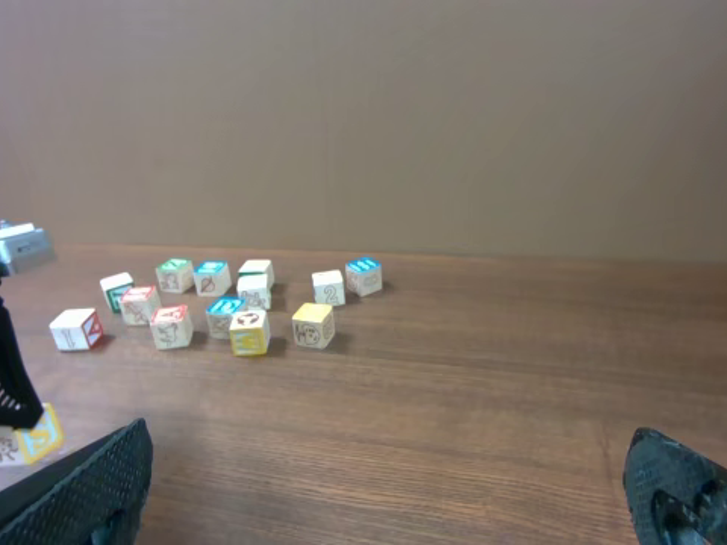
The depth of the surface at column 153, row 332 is 47.6 cm.
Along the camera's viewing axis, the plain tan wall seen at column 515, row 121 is 54.4 cm out.
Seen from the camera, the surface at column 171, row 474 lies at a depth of 33.6 cm.
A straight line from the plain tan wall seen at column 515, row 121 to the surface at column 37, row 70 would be 61.6 cm long.
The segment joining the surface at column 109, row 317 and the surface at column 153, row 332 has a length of 10.2 cm.
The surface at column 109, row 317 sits 54.4 cm from the camera.
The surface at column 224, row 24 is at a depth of 57.5 cm.
